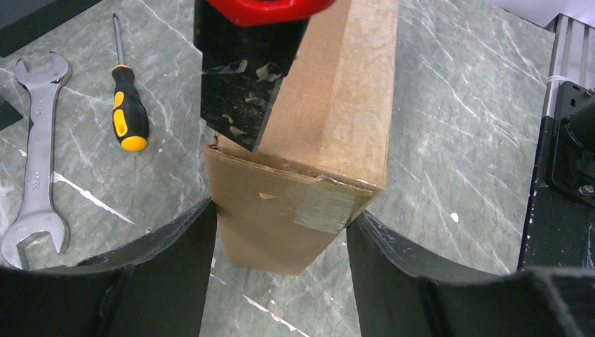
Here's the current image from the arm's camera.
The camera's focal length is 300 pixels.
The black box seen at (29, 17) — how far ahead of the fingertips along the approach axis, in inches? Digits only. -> 9.5
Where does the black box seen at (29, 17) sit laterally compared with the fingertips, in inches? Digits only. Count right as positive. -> -11.0
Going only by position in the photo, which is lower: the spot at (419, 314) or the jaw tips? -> The spot at (419, 314)
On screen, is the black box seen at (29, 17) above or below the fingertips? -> Above
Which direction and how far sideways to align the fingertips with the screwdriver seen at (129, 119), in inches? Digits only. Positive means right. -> -5.8
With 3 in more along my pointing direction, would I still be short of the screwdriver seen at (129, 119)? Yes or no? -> Yes
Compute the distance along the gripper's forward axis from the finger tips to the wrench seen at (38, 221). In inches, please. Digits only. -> 1.5
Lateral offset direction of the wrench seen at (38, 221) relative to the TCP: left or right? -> left
